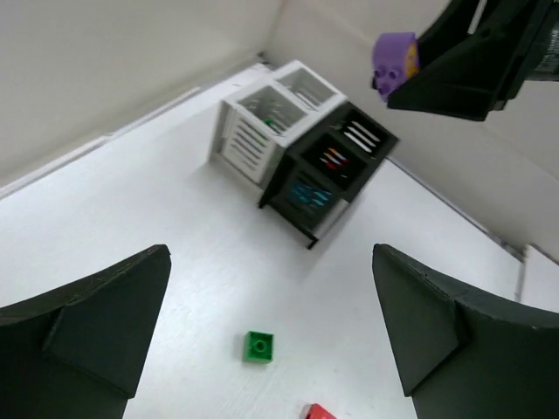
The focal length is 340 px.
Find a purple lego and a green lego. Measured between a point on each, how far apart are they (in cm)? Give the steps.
Purple lego: pixel (395, 51), depth ≈ 26.6 cm
Green lego: pixel (258, 344), depth ≈ 41.3 cm
Offset in the image plane ≈ 30.8 cm
Depth offset = 41.3 - 26.6 = 14.7 cm
Straight-line distance = √(offset in the image plane² + depth offset²) = √(30.8² + 14.7²) = 34.1 cm
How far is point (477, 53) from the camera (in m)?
0.25
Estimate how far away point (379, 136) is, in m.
0.55
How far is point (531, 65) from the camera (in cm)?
25.6
